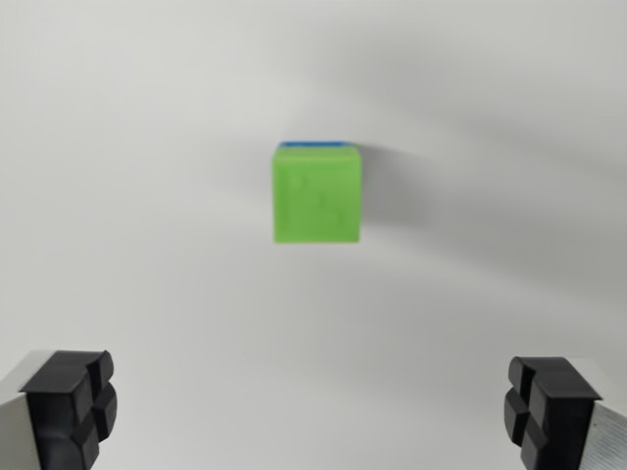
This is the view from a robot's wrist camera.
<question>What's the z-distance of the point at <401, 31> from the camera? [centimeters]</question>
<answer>37.3</answer>
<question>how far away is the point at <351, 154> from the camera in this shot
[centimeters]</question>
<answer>30.9</answer>
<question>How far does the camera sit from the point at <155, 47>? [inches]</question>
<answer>14.8</answer>
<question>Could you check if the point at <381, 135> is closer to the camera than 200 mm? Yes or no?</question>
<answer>No</answer>
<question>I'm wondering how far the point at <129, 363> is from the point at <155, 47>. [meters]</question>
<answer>0.272</answer>
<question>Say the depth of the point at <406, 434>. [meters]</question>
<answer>0.472</answer>
